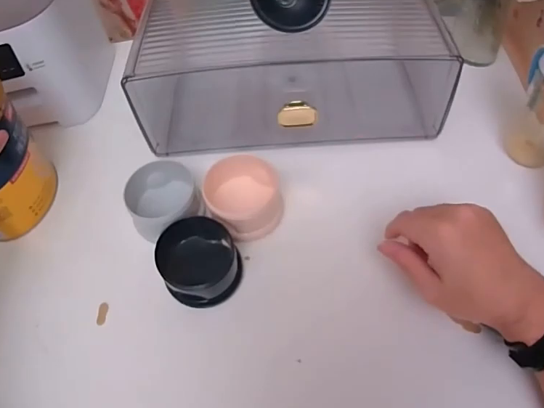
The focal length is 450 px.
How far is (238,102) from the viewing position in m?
0.530

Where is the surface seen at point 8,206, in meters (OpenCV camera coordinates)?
(-0.281, 0.003, 0.417)

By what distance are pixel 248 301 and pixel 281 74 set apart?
0.960ft

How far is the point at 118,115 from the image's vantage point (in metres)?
0.540

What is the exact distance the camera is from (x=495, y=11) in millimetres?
485

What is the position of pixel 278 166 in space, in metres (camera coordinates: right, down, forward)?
(0.007, -0.041, 0.482)

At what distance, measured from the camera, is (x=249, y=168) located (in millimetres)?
430

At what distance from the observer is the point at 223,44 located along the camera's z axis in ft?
1.822

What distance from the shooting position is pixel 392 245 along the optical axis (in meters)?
0.354

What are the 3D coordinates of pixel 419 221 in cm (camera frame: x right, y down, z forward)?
(11.6, 1.4, 33.7)

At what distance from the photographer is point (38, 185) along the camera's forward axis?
443 millimetres

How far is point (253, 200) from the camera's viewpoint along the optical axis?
0.423m

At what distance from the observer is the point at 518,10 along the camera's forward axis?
53.1cm
